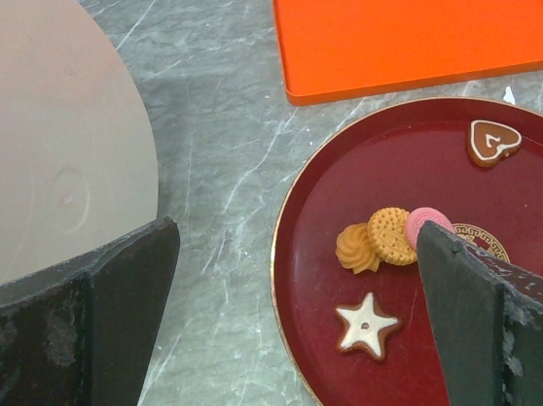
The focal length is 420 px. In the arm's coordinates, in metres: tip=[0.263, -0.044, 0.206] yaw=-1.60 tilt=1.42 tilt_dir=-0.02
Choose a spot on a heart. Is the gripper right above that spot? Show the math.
Heart: at (493, 138)
Spot straight below the gripper: (318, 329)
Gap right in the image ≈ 0.156 m
Gap up in the image ≈ 0.160 m
Image right, in the arm's axes = (cos(yaw), sin(yaw)) = (cos(-1.60), sin(-1.60)) = (-0.029, -1.000)
Image up, in the arm's axes = (-sin(yaw), cos(yaw)) = (1.000, -0.029)
Move = gap right · image right + gap up · image up = 0.156 · (-0.029, -1.000) + 0.160 · (1.000, -0.029) = (0.155, -0.161) m
Target = tip + move = (0.263, -0.044) + (0.155, -0.161) = (0.418, -0.205) m
Length of the move = √(0.155² + (-0.161)²) = 0.223 m
Lined up (within 0.02 m)? 0.223 ≥ 0.02, so no
